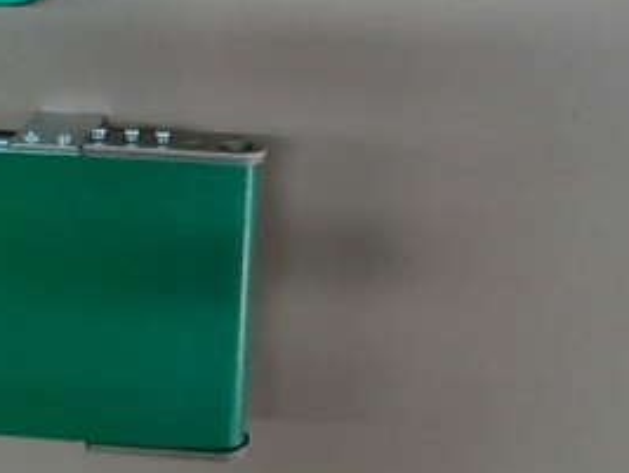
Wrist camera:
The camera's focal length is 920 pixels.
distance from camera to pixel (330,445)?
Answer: 0.540m.
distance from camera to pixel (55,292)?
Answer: 0.425m.
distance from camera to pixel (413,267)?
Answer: 0.500m.
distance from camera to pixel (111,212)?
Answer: 0.413m.
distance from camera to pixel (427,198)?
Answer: 0.486m.
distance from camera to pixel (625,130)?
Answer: 0.475m.
